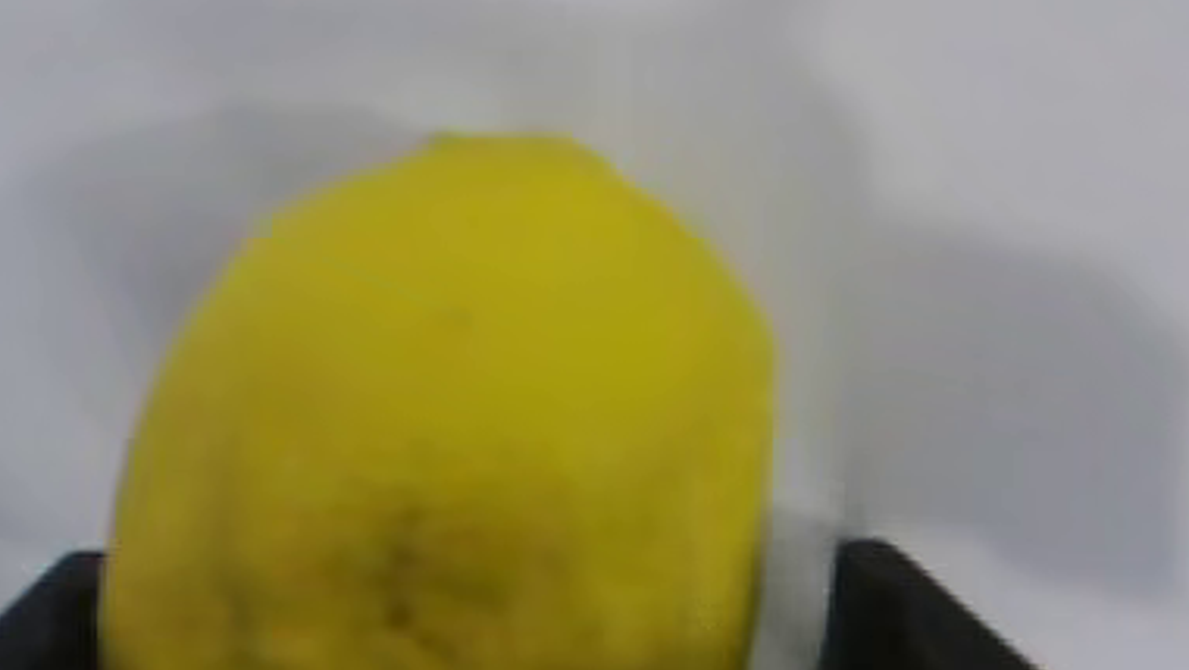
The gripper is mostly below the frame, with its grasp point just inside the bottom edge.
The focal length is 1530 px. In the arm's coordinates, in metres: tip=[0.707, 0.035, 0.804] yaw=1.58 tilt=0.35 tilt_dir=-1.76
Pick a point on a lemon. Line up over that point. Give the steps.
Lemon: pixel (445, 605)
Spot straight below the gripper: (464, 653)
Gap right in the image ≈ 0.008 m
Gap up in the image ≈ 0.022 m
Image right, in the arm's axes = (cos(yaw), sin(yaw)) = (cos(1.58), sin(1.58)) = (-0.009, 1.000)
Image up, in the arm's axes = (-sin(yaw), cos(yaw)) = (-1.000, -0.009)
Move = gap right · image right + gap up · image up = 0.008 · (-0.009, 1.000) + 0.022 · (-1.000, -0.009) = (-0.022, 0.008) m
Goal = tip + move = (0.707, 0.035) + (-0.022, 0.008) = (0.685, 0.043) m
Length of the move = √((-0.022)² + 0.008²) = 0.023 m
Lined up already (within 0.02 m)? 0.023 ≥ 0.02, so no
